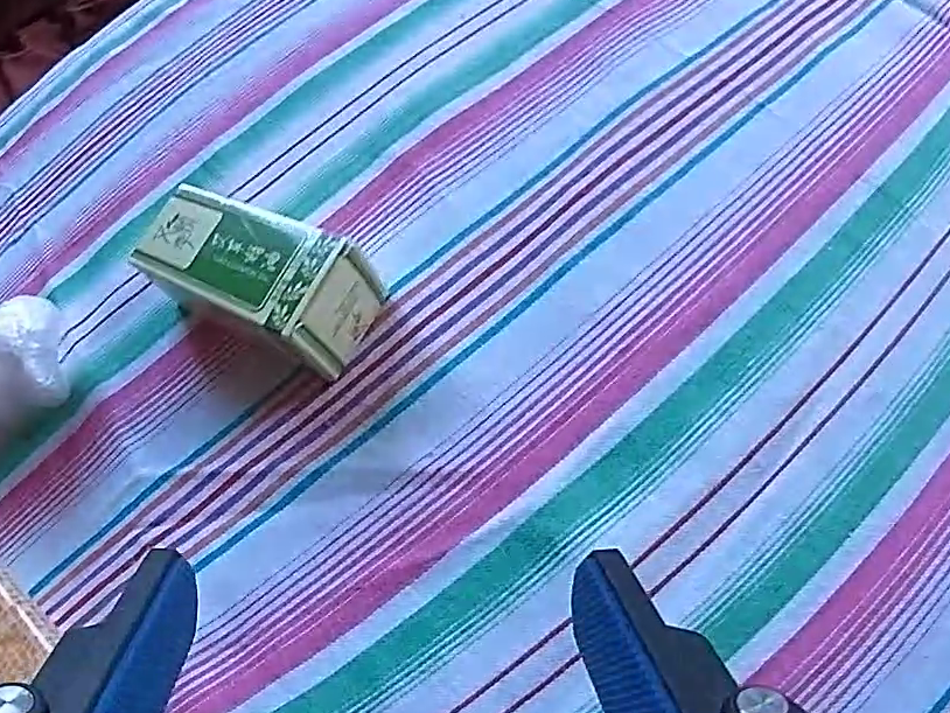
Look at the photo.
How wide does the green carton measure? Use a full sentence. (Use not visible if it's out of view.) The width of the green carton is 1.3 inches.
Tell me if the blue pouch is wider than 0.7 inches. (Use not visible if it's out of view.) not visible
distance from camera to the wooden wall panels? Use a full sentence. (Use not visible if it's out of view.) not visible
